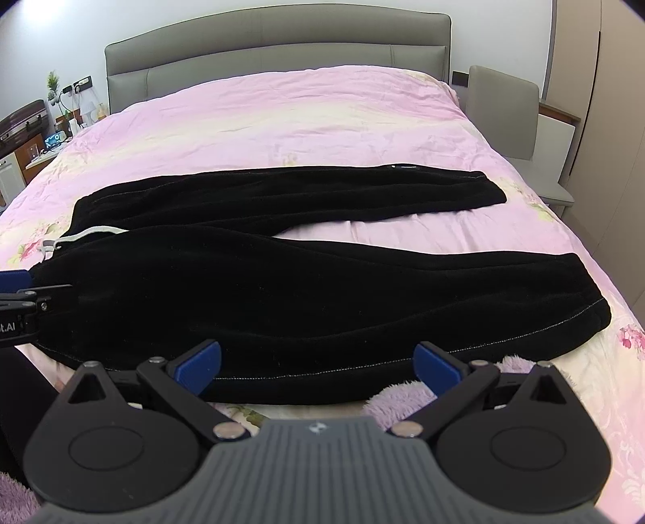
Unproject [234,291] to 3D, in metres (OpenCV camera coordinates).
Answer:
(-0.113, 0.026, 0.376)

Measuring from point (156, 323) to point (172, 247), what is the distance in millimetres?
130

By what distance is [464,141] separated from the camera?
70.1 centimetres

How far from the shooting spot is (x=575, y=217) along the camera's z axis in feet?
4.358

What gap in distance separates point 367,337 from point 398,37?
1.503m

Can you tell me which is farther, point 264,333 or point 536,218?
point 536,218

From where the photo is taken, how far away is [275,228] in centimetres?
46.7

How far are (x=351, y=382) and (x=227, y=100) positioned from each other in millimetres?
1044

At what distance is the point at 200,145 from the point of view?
30.01 inches

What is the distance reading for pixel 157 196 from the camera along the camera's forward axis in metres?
0.527

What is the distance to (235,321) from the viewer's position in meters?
0.355

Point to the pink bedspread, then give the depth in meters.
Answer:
(282,121), 0.826 meters

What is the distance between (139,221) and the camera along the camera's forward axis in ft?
1.601

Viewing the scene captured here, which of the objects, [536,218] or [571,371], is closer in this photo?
[571,371]

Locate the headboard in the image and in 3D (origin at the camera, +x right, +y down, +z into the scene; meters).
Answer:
[278, 44], at (-0.211, -1.093, 1.145)

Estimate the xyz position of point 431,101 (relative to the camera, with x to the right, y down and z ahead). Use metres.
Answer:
(0.433, -0.677, 1.009)

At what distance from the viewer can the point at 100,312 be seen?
0.340 m

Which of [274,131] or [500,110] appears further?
[500,110]

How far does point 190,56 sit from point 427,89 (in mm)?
1198
